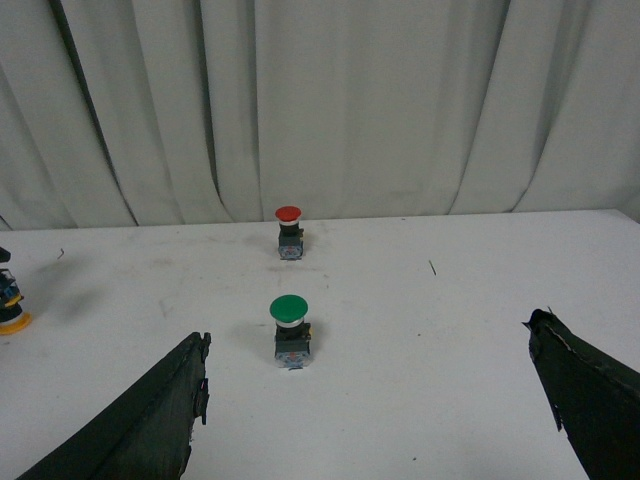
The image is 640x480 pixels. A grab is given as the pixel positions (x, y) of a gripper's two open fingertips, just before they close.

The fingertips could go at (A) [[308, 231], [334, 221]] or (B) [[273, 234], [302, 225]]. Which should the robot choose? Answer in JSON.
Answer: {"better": "B", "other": "finger_hits_object"}

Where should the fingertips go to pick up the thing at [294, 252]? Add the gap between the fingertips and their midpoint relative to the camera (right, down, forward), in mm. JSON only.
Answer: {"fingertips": [[270, 231], [309, 228]], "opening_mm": 58, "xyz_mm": [-46, -22, 600]}

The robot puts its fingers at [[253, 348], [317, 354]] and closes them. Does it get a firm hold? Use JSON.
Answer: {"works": false, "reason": "slips"}

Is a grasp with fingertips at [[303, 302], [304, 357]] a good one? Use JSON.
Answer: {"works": true}

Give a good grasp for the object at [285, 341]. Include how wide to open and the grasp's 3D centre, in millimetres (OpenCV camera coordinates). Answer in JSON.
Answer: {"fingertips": [[262, 330], [318, 328]], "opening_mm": 59, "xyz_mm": [-32, 89, 420]}

